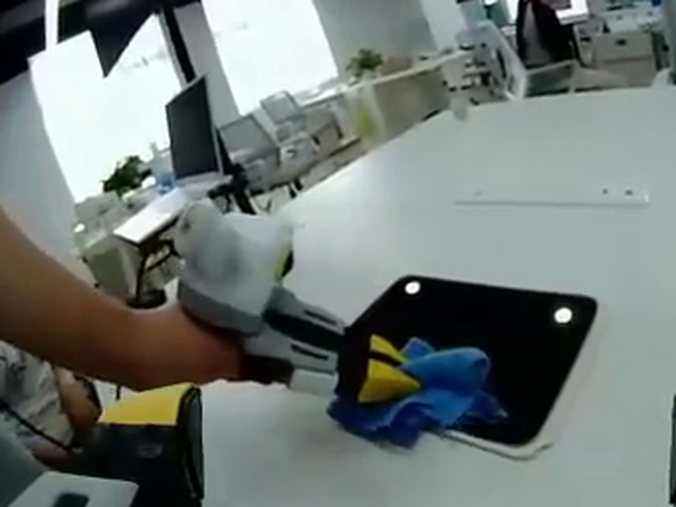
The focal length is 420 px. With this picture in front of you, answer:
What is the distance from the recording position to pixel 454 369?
27.5 cm

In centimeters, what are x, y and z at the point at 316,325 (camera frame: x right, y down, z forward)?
(-1.7, 5.4, 30.9)

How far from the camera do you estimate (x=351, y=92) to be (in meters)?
4.101

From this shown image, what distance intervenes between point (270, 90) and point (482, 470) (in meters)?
5.223

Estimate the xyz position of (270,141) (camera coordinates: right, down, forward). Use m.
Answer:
(-0.599, -0.941, 3.469)

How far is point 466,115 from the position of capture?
108.0 centimetres

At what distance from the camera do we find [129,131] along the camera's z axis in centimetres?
394.9

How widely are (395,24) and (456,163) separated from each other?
5.888 meters

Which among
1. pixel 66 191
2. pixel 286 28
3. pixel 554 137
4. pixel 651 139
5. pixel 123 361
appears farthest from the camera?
pixel 286 28

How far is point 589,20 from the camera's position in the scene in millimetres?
2136

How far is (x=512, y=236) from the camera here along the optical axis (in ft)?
1.467

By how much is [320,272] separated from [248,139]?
319.1 cm

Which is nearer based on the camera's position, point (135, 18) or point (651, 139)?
point (651, 139)

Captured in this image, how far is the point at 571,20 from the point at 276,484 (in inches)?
122.65

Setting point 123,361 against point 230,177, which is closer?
point 123,361

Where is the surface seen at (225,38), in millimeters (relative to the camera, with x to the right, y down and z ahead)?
(-1483, -2532, 4475)

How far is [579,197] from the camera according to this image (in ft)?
1.495

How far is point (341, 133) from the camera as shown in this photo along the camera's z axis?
4598mm

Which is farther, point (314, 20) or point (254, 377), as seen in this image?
point (314, 20)

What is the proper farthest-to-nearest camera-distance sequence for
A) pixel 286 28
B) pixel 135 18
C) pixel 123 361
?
pixel 286 28
pixel 135 18
pixel 123 361

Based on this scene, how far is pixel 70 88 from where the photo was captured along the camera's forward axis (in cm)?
348.2

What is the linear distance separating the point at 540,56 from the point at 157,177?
2.666 metres

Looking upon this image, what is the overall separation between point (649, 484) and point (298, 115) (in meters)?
4.284
